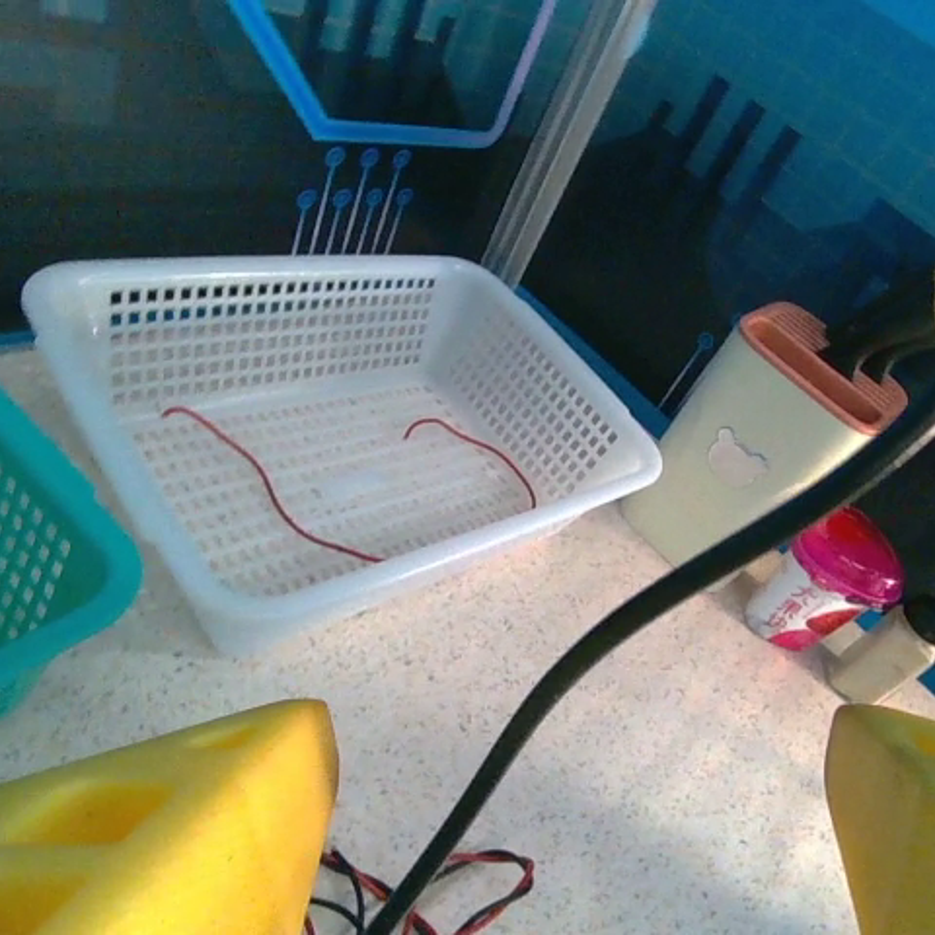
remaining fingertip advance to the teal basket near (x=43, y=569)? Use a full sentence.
The approach-axis offset between the TCP and the teal basket is 210 mm.
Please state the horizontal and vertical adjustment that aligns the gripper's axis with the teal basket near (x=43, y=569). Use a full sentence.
To center the teal basket near (x=43, y=569) on the tool axis, the gripper moves 243 mm to the left and 124 mm down.
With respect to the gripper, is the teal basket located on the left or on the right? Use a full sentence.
Aligning the TCP with the teal basket requires a shift to the left.
